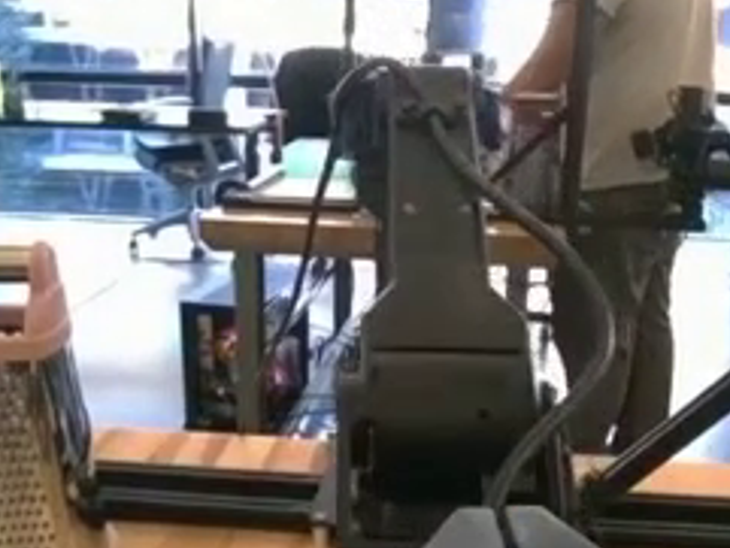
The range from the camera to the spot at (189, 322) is 2.65 m.
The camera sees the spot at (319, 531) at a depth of 0.80 m.
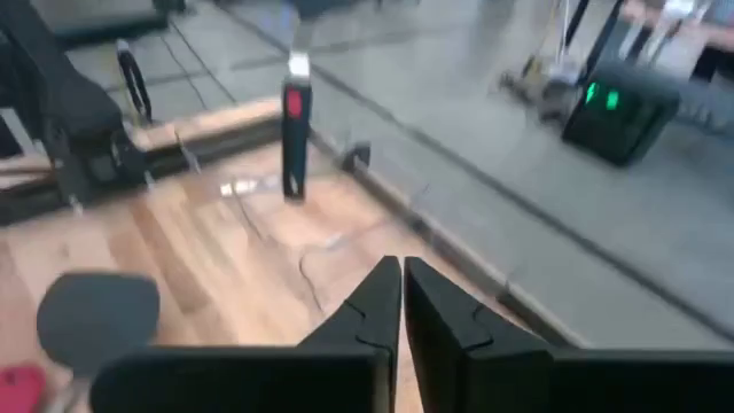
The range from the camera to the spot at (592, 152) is 2.60 m.
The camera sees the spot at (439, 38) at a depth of 4.13 m.
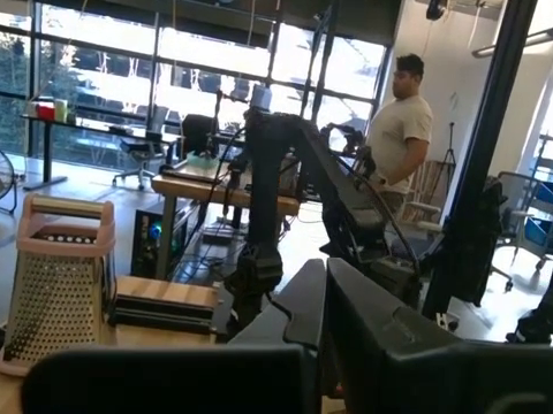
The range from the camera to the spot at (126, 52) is 4.08 m.
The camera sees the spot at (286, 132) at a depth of 0.61 m.
